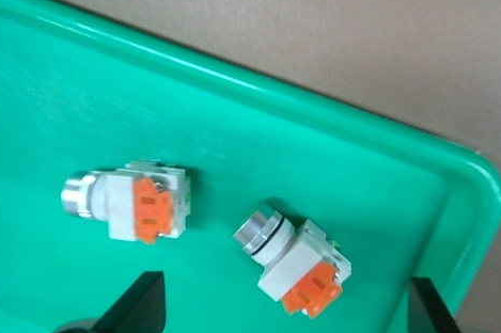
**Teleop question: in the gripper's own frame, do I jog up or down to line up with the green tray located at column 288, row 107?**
up

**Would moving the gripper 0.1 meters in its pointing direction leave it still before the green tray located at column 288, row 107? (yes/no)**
no

